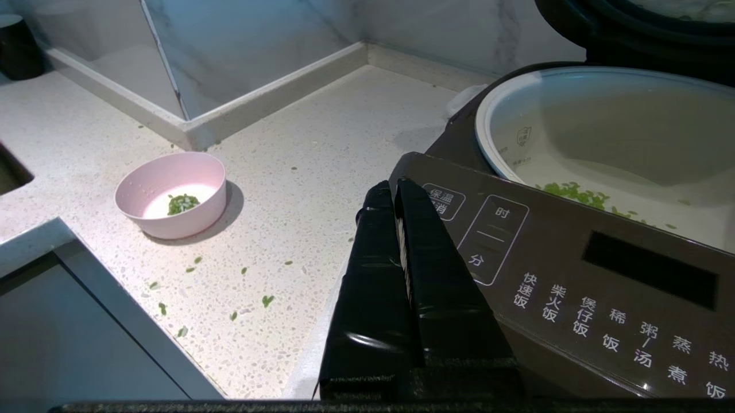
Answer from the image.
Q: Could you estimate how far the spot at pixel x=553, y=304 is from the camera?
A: 5.3 inches
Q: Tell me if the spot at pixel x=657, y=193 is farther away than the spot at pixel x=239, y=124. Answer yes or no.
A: no
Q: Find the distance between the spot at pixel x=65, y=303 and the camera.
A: 20.4 inches
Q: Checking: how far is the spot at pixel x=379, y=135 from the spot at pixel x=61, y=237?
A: 17.5 inches
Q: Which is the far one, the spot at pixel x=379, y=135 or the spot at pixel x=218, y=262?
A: the spot at pixel x=379, y=135
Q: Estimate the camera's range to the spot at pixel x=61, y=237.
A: 18.1 inches
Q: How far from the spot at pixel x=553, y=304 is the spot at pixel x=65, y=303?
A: 25.0 inches
